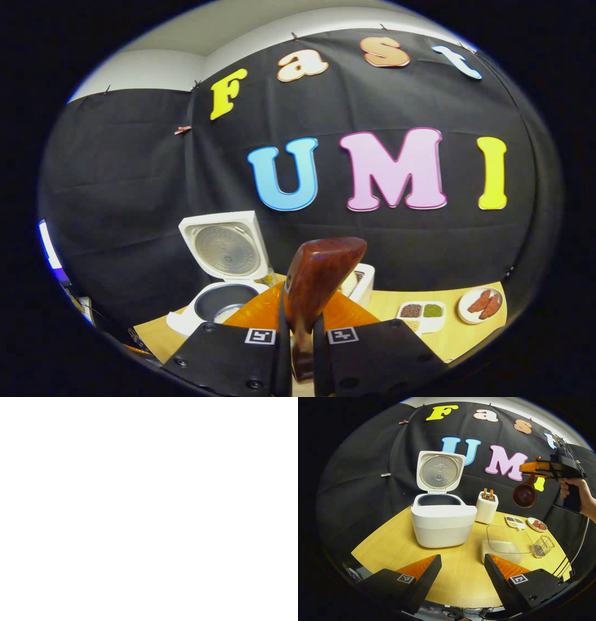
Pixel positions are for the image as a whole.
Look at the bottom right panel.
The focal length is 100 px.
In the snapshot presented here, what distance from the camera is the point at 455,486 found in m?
0.535

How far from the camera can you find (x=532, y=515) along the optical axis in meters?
0.679

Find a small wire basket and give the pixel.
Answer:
(543, 546)

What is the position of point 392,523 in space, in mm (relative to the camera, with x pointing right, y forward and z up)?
(-304, 486, -86)

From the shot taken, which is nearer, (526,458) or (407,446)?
(526,458)

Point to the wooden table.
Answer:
(395, 543)

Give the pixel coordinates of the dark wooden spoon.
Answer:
[524, 495]

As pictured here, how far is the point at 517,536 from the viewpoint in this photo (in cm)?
44.0

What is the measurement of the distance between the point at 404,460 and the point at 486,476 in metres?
0.743

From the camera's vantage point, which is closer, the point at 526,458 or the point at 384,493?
the point at 526,458

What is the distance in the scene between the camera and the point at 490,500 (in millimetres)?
525

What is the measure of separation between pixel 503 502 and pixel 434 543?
2.306ft

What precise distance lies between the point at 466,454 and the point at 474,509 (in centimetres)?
60.3

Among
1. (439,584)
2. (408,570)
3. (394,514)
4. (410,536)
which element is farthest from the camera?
(394,514)

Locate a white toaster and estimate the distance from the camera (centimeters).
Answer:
(486, 507), 50.6 centimeters

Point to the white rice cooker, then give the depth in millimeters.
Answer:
[442,524], 294 millimeters

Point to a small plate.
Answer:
(537, 524)

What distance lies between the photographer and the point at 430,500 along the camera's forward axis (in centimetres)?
49.7

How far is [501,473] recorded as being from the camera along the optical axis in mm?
658

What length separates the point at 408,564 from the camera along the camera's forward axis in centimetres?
27.9

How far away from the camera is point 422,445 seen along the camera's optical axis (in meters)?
0.679

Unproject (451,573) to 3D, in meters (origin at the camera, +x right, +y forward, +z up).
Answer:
(0.005, 0.263, -0.240)

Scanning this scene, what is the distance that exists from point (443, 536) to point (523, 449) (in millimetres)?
953
